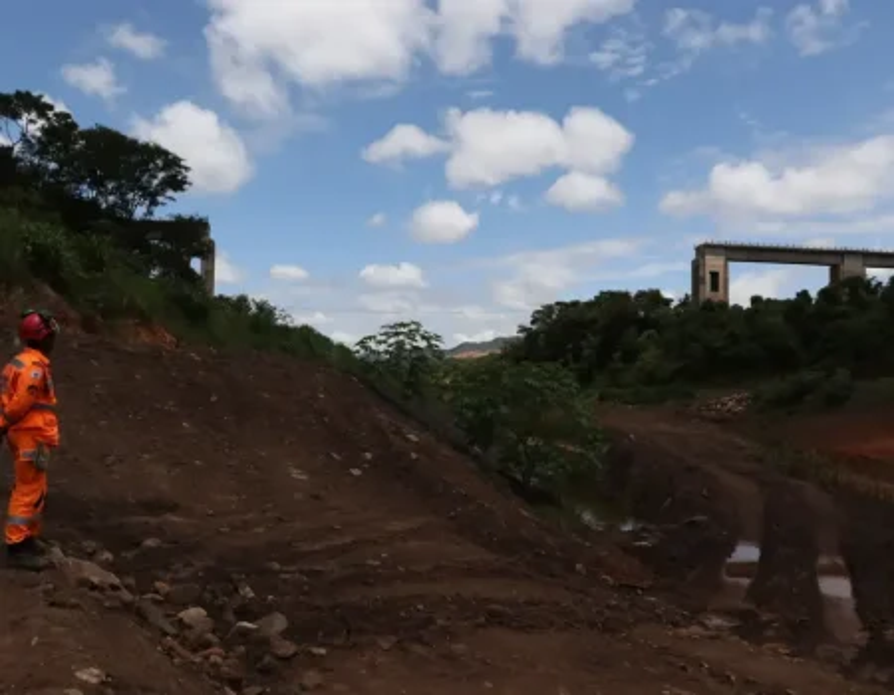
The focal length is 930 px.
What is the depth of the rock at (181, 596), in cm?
559.0
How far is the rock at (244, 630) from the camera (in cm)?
530.5
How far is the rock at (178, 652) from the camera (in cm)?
464.5
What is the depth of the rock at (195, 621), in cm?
517.6
